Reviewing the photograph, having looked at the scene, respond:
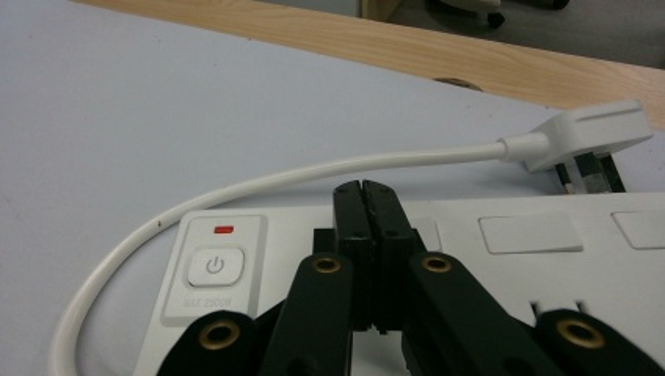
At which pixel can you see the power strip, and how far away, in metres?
(519, 235), 0.110 metres

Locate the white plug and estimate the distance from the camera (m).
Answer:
[588,132], 0.128 m

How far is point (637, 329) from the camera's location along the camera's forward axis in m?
0.091

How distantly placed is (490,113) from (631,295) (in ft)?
0.373

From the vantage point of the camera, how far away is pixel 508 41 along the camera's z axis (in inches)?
54.37

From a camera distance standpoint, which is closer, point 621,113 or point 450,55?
point 621,113

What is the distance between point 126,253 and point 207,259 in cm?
5.3

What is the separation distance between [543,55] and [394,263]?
257 mm

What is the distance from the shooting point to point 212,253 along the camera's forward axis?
11.3 cm

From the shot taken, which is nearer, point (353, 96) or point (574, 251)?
point (574, 251)

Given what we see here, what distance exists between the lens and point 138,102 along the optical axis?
0.213 meters

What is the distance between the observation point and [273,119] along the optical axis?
0.193m

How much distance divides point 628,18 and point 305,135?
6.282ft

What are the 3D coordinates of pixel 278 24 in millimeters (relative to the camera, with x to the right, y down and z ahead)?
(-49, -149, 309)

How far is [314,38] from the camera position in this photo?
289 millimetres

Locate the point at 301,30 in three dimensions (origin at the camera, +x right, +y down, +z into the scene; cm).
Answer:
(-2.6, -13.9, 29.9)

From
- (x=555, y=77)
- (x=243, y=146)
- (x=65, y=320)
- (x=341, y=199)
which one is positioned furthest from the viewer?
(x=555, y=77)

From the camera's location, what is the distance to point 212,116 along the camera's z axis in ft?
0.653

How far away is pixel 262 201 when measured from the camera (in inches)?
6.09
